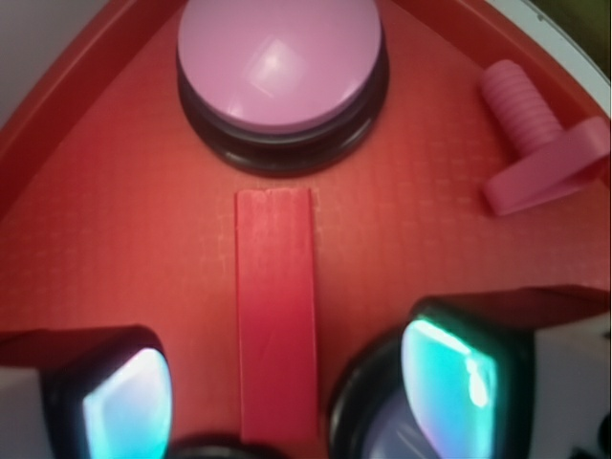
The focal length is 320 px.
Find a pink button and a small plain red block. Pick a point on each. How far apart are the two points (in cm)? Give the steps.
Pink button: pixel (277, 66), depth ≈ 10.1 cm
Small plain red block: pixel (274, 276), depth ≈ 11.6 cm
Difference in the image plane ≈ 7.0 cm
Depth difference = 11.6 - 10.1 = 1.5 cm
Straight-line distance = √(difference in the image plane² + depth difference²) = √(7.0² + 1.5²) = 7.2 cm
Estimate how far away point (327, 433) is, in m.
0.120
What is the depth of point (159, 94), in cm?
14.0
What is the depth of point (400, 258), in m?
0.129
